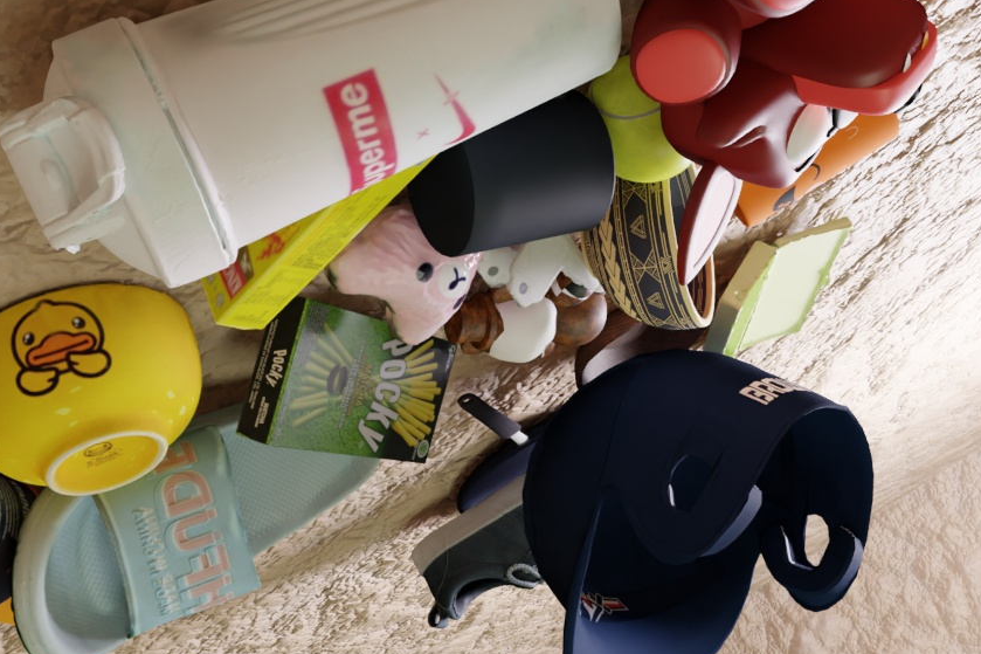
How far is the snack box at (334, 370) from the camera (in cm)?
63.3
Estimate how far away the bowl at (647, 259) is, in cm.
61.9
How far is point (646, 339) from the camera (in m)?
0.816
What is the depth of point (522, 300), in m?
0.645
